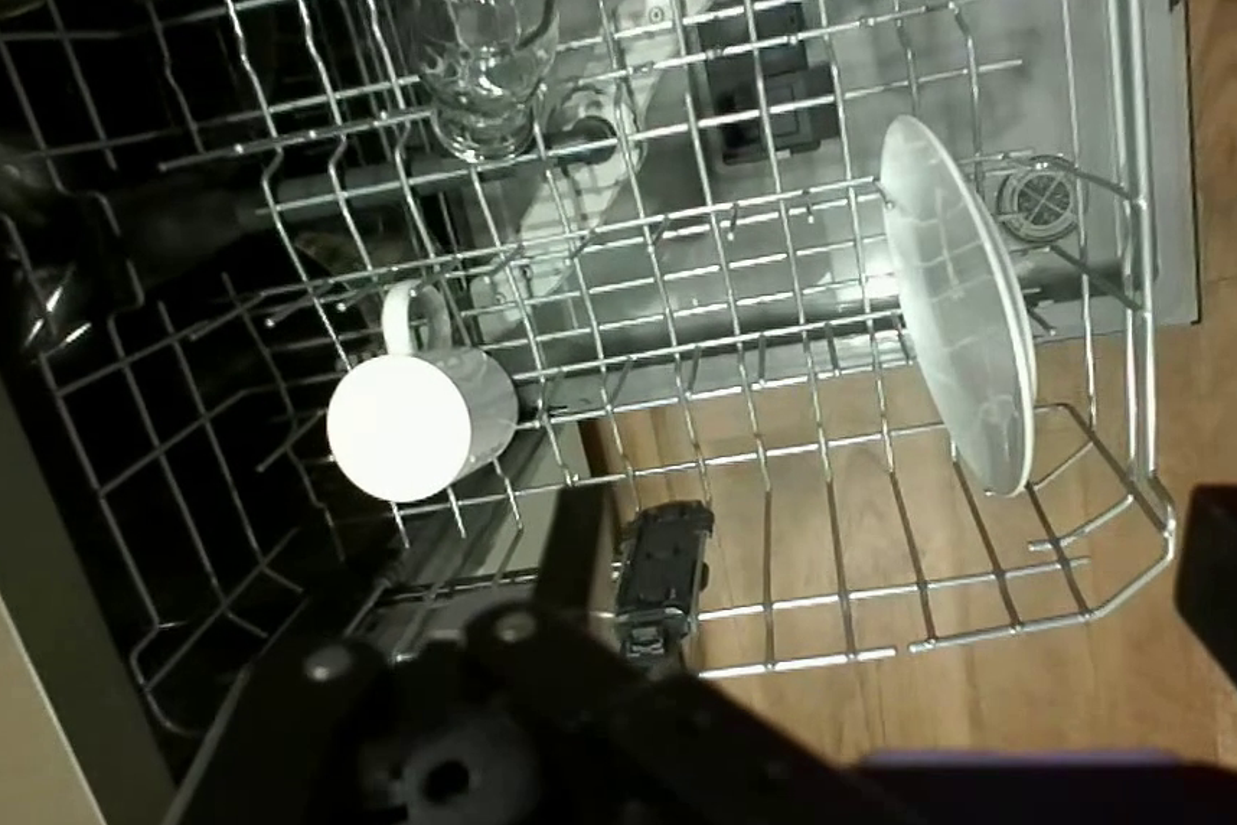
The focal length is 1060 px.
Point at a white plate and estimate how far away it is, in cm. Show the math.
Pixel: (959, 306)
Endpoints: (913, 116), (1013, 495)
Span in pixels = √((1013 − 913)² + (495 − 116)²) = 392 px
True span ≈ 19.3 cm
Depth = focal length × true span ÷ span in pixels = 1060 × 19.3 ÷ 392 = 52.2 cm
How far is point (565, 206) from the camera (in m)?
0.66
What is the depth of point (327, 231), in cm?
63.6
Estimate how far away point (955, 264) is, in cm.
53.7
